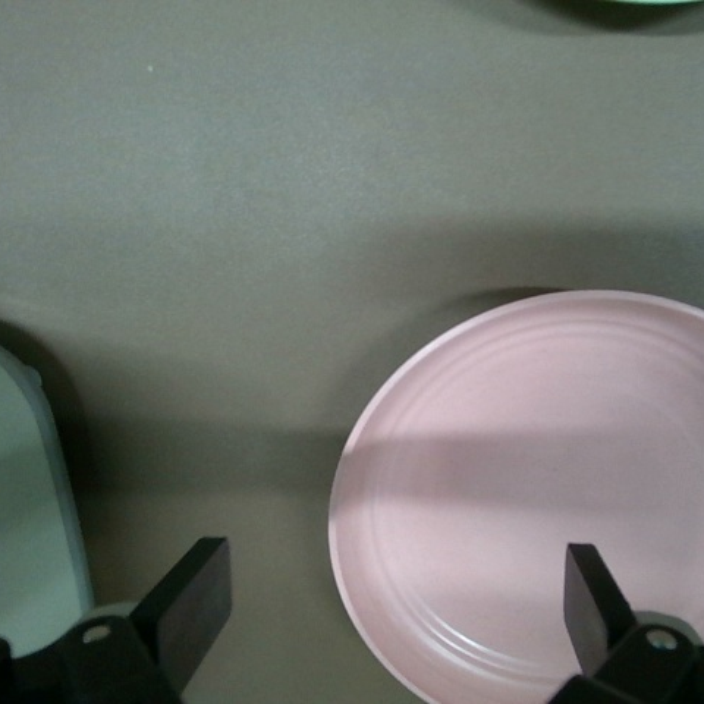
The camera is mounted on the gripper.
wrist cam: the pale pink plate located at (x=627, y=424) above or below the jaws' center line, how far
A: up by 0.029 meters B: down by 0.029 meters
A
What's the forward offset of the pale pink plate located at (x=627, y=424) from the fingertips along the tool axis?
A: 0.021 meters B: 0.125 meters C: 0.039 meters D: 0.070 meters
D
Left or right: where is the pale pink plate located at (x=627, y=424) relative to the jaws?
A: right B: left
A
